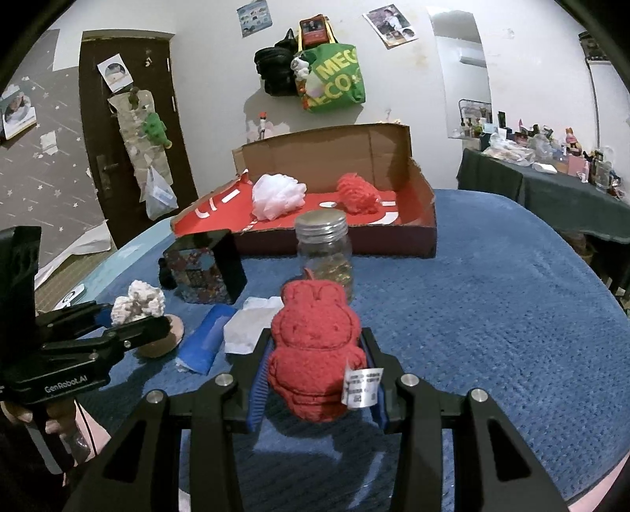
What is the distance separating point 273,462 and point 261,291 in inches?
6.56

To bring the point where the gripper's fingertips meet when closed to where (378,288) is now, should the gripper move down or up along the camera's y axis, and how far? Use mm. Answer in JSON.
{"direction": "up", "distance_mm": 22}

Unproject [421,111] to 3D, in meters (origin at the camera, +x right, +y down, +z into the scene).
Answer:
(0.568, -0.874, 0.994)

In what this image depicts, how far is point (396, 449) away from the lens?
99 millimetres

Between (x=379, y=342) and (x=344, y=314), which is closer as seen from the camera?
(x=344, y=314)

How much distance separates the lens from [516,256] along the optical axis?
8.59 inches

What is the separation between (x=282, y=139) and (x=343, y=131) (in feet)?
0.420

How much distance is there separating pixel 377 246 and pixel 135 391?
0.275m

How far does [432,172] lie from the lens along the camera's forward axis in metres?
1.178

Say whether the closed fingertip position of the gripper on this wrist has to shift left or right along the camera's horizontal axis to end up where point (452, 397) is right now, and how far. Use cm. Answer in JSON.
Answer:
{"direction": "right", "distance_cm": 4.7}

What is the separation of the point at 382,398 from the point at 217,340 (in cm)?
15.5

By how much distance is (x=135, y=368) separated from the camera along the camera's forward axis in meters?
0.165

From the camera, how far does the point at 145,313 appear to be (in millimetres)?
141

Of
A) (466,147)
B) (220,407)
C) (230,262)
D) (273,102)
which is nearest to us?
(220,407)

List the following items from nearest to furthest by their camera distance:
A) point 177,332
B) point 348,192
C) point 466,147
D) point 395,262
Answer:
point 177,332
point 395,262
point 348,192
point 466,147

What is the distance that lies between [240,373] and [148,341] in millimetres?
108

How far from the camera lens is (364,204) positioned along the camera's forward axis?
1.159 feet

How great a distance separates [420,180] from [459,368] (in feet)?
0.780

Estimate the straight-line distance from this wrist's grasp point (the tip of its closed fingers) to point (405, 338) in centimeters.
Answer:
7.5

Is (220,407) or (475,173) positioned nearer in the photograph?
(220,407)

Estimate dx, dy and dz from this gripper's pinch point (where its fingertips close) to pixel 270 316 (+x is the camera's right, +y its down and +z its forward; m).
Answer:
(-0.033, -0.006, 0.036)

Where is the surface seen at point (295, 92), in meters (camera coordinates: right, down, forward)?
(-0.107, -0.959, 1.017)

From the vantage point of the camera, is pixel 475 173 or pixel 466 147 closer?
pixel 475 173

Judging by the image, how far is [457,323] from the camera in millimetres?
165

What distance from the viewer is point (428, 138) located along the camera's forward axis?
3.516 feet

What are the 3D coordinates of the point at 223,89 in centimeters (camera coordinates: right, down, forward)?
(-59.9, -118.8, 113.9)

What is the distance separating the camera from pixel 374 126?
0.385 m
